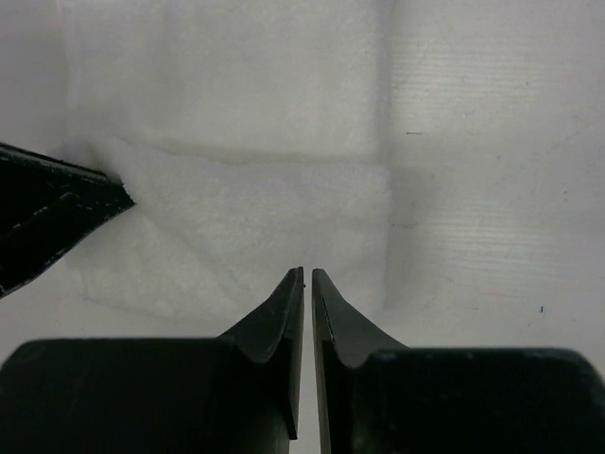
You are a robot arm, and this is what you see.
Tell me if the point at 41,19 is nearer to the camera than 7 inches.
no

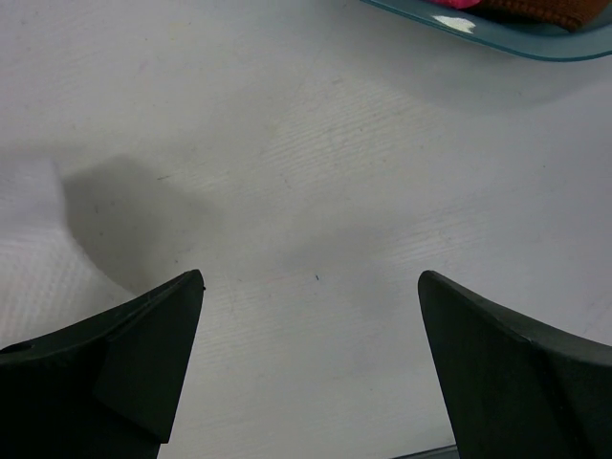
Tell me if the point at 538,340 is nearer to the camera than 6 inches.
yes

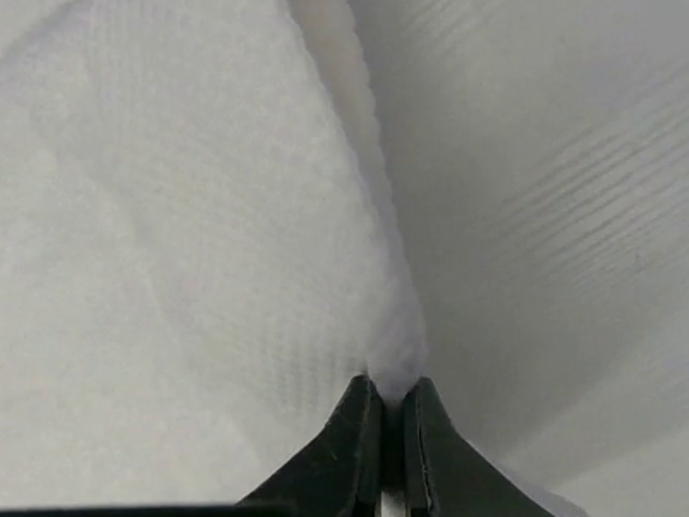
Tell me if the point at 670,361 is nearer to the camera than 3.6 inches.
no

